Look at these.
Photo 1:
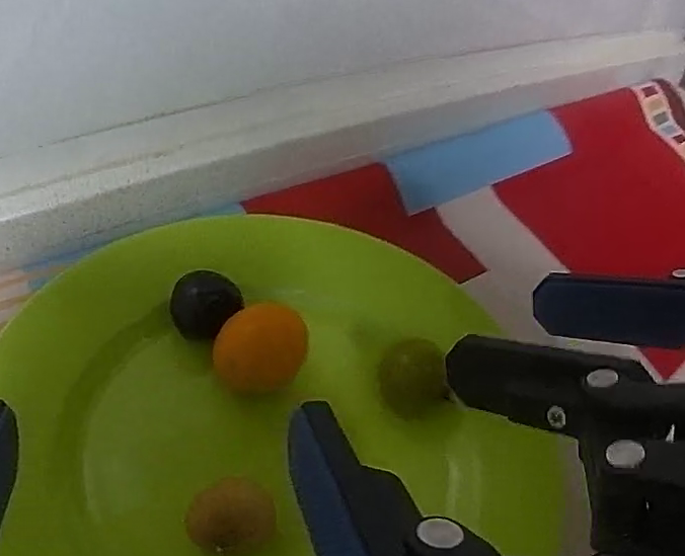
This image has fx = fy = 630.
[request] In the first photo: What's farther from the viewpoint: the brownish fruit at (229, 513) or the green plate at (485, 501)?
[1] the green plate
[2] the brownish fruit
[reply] [1] the green plate
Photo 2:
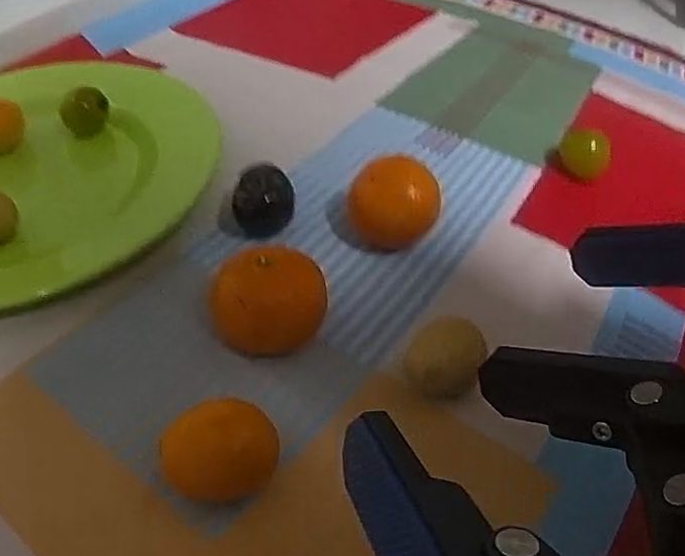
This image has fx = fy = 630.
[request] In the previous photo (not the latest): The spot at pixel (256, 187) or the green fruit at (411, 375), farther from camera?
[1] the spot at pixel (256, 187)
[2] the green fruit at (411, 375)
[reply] [1] the spot at pixel (256, 187)
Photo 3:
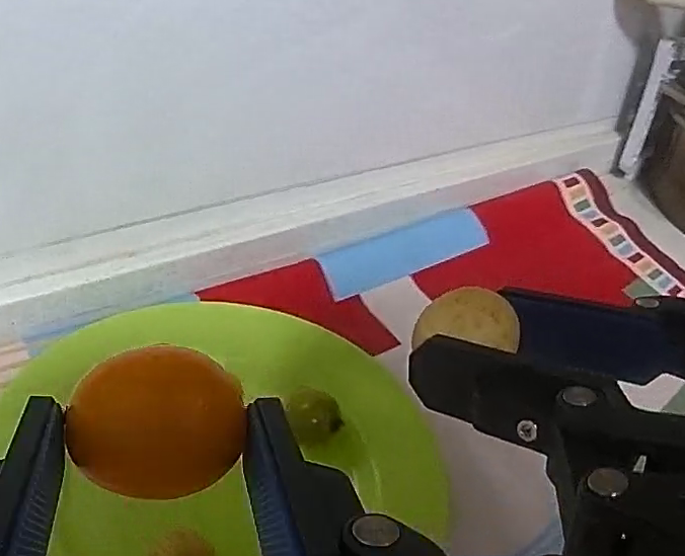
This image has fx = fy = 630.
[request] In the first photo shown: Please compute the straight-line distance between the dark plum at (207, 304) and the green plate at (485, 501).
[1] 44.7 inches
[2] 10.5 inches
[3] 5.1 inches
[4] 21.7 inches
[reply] [3] 5.1 inches
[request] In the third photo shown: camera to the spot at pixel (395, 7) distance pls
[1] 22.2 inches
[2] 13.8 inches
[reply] [2] 13.8 inches
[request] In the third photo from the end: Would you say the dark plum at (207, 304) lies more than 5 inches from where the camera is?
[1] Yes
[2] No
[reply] [1] Yes
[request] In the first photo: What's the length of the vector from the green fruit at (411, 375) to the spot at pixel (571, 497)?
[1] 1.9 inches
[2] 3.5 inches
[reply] [2] 3.5 inches
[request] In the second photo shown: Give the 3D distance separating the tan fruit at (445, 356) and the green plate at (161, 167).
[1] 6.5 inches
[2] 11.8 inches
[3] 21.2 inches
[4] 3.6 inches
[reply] [1] 6.5 inches
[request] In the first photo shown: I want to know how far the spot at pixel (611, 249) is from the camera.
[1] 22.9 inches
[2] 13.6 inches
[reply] [2] 13.6 inches
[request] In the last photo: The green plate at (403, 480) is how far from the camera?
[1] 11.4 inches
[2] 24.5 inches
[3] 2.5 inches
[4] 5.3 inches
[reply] [1] 11.4 inches
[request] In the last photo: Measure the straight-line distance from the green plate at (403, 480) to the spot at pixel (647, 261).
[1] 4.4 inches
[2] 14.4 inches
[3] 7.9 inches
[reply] [2] 14.4 inches
